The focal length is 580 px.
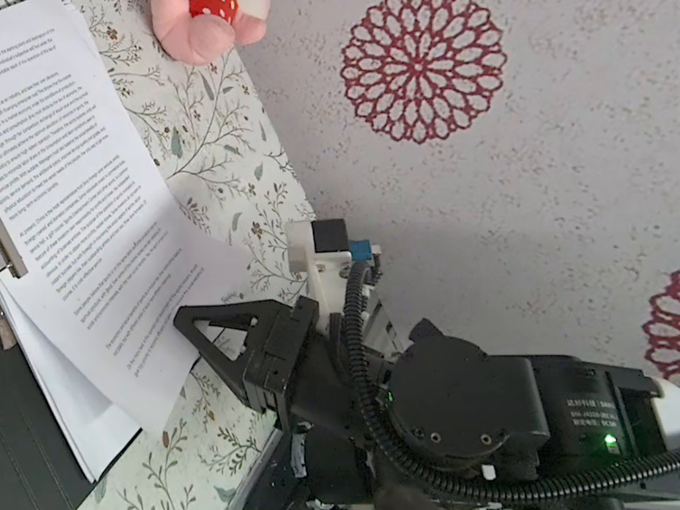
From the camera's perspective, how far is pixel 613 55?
70.6 centimetres

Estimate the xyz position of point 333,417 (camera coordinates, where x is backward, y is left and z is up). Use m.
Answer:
(-0.410, 0.008, -0.097)

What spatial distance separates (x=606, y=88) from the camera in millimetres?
720

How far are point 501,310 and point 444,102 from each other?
25.1 cm

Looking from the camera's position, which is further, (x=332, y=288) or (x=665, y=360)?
(x=665, y=360)

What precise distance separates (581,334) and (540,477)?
0.455m

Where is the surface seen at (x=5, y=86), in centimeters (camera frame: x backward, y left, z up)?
(-36.9, 23.7, 11.5)

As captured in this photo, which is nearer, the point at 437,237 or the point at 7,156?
the point at 7,156

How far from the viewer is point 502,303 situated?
0.836 meters

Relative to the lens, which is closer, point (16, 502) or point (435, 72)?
point (16, 502)

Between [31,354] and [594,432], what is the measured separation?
329mm

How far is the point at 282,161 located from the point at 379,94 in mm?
139

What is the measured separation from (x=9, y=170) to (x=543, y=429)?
338 mm

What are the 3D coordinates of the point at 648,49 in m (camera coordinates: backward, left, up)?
(-0.699, -0.277, 0.191)

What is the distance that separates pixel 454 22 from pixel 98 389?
551 millimetres

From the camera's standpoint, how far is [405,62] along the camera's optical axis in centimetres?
74.8

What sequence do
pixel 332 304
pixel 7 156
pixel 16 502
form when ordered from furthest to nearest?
1. pixel 332 304
2. pixel 7 156
3. pixel 16 502

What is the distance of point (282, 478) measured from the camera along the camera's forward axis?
1.787 ft

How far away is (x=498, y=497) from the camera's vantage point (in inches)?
15.58

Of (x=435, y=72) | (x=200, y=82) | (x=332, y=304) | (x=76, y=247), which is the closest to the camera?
(x=76, y=247)

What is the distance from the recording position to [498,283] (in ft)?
2.714

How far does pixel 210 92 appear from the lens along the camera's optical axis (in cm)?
63.4

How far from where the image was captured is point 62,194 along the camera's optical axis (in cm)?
39.6
